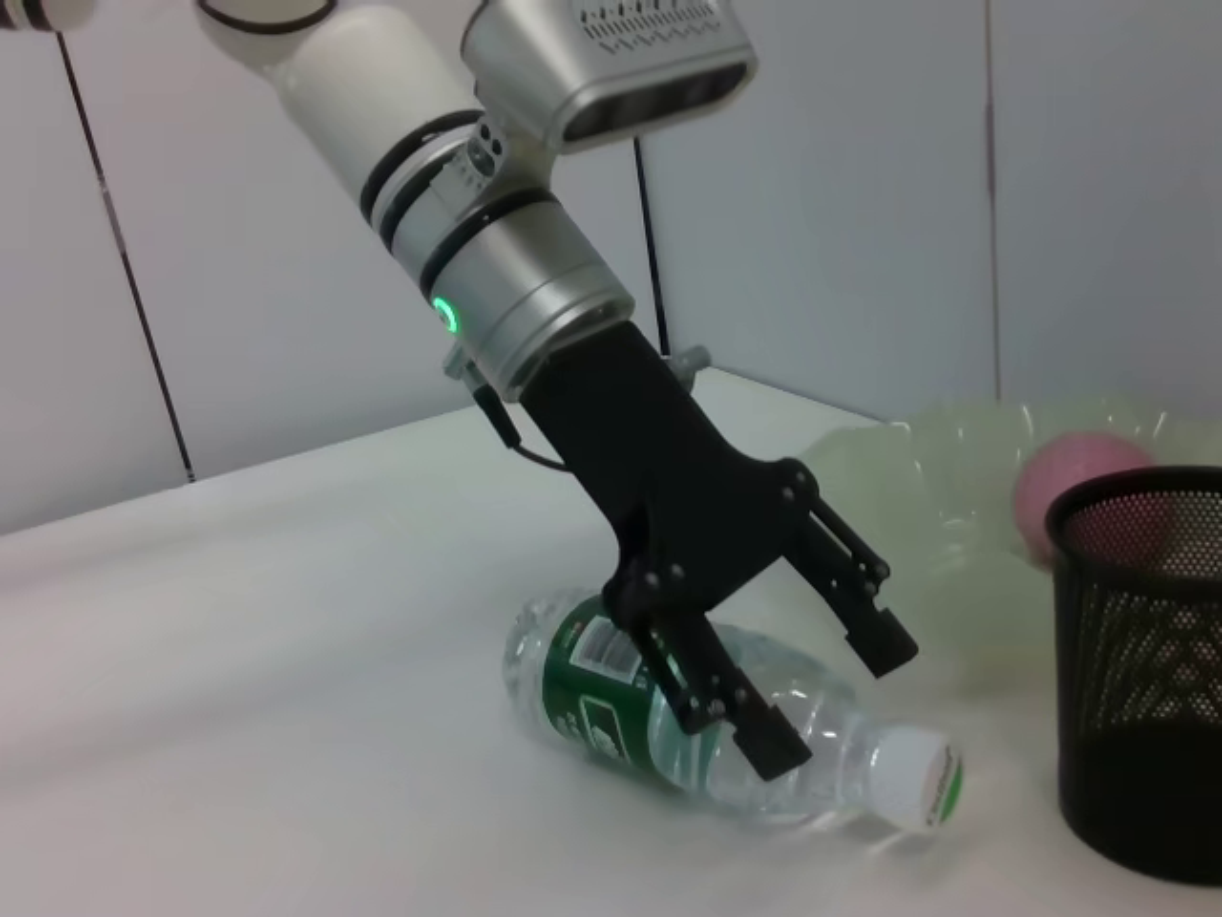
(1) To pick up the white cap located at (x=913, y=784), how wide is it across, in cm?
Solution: About 2.9 centimetres.
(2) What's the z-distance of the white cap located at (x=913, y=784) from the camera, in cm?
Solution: The depth is 36.3 centimetres.
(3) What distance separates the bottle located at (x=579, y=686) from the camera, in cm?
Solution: I'd estimate 43.6 centimetres.
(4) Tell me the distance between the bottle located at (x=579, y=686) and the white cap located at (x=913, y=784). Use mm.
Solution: Just about 131 millimetres.
